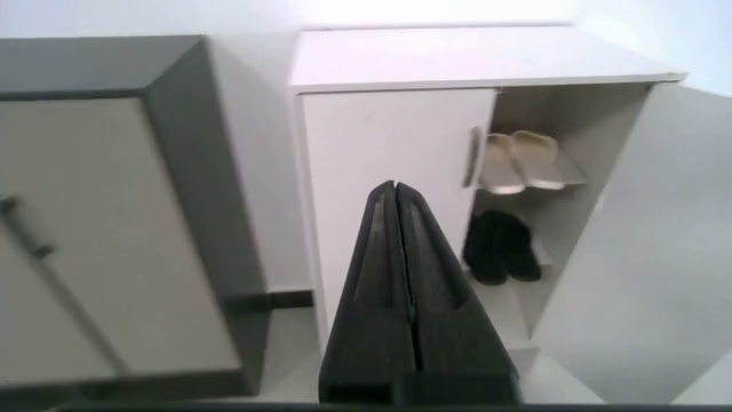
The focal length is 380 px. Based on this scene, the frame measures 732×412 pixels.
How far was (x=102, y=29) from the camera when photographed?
0.63m

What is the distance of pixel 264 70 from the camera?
700 mm

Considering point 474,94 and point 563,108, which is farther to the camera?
point 563,108

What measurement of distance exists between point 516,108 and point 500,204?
236 mm

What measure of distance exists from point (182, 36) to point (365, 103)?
399 millimetres

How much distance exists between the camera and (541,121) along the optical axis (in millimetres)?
786

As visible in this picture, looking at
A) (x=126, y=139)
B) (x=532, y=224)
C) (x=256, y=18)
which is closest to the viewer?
(x=126, y=139)

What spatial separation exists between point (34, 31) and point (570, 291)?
1.08 metres

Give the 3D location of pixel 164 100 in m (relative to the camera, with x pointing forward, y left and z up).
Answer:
(0.486, 0.266, 0.150)

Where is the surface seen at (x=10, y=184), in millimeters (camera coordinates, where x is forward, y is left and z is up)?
(494, 478, 39)

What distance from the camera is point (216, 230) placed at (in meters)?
0.68

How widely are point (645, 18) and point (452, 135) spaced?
52.6 centimetres

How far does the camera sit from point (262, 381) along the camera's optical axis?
0.92 m

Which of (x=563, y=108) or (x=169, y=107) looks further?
(x=563, y=108)

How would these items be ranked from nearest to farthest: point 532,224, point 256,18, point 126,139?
1. point 126,139
2. point 256,18
3. point 532,224

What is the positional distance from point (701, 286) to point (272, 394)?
860mm

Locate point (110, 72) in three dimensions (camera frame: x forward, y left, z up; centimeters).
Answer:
(48.2, 33.5, 18.5)

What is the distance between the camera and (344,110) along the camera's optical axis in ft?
1.55

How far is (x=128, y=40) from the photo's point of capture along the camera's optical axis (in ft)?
2.01

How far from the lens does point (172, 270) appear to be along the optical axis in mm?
616

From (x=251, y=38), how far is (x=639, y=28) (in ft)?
2.42

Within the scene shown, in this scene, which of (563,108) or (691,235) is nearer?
(691,235)

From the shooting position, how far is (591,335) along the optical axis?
71.3cm
